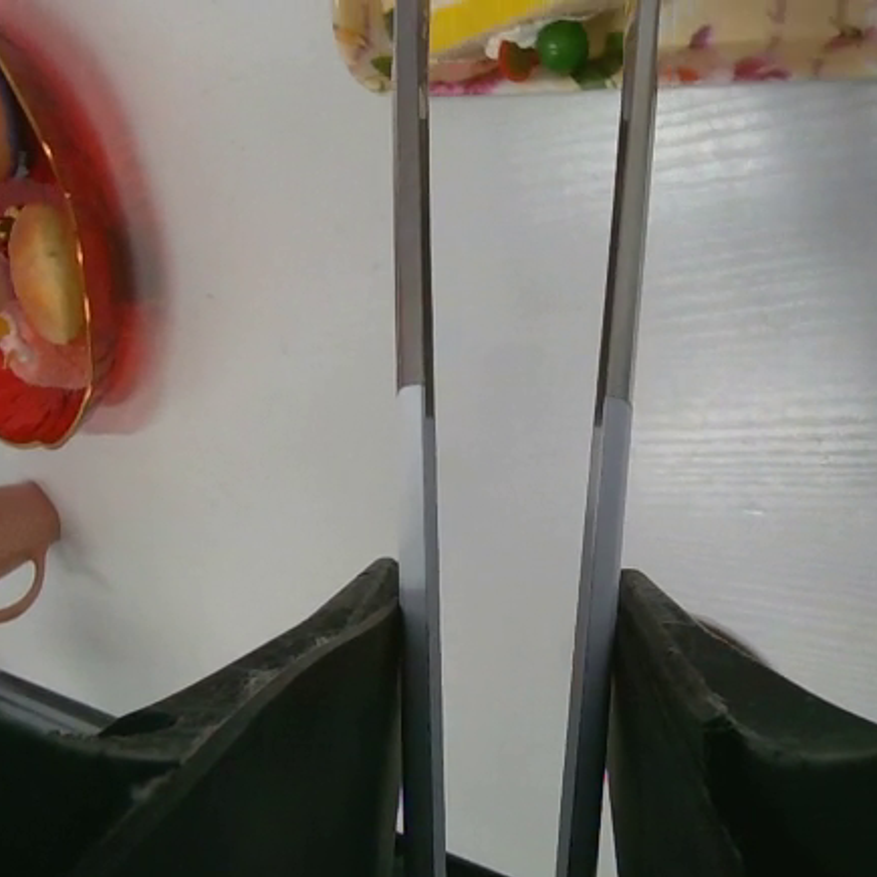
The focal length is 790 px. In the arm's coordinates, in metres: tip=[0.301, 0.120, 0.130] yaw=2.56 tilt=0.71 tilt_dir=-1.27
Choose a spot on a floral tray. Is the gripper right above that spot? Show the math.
Floral tray: pixel (716, 41)
Going straight down, the gripper lands at: (733, 397)
Error right in the picture ≈ -0.015 m
Error up in the picture ≈ 0.096 m
Picture right, in the arm's axes = (cos(yaw), sin(yaw)) = (cos(2.56), sin(2.56)) = (-0.836, 0.549)
Picture up, in the arm's axes = (-sin(yaw), cos(yaw)) = (-0.549, -0.836)
Move = error right · picture right + error up · picture up = -0.015 · (-0.836, 0.549) + 0.096 · (-0.549, -0.836) = (-0.040, -0.088) m
New position = tip + move = (0.301, 0.120) + (-0.040, -0.088) = (0.261, 0.032) m
Distance to move = √((-0.040)² + (-0.088)²) = 0.097 m
Lined up (within 0.02 m)? 0.097 ≥ 0.02, so no
